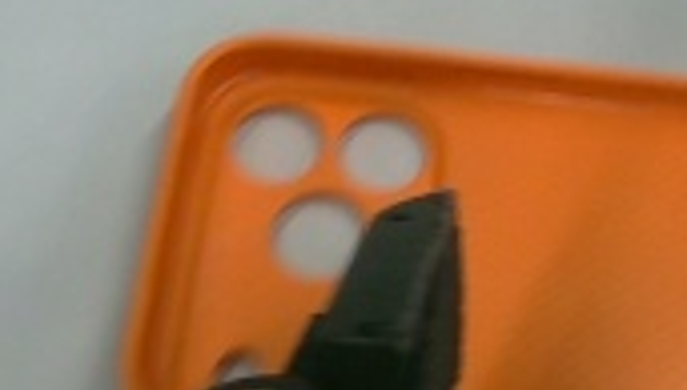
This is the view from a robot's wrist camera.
Camera distance of the orange case at pixel column 596, row 271? Roughly is fine. Spell it out.
=> One hundred fifty-five millimetres
depth from camera for point column 299, row 134
Roughly is fine. Spell it out.
=> One hundred seventy millimetres
how about point column 532, row 387, is it farther than 90 millimetres from the camera
=> Yes
In the actual world, point column 427, row 327 is how far from the orange case at pixel column 596, row 271? Roughly is fine. Spell it out.
=> Eighty-two millimetres
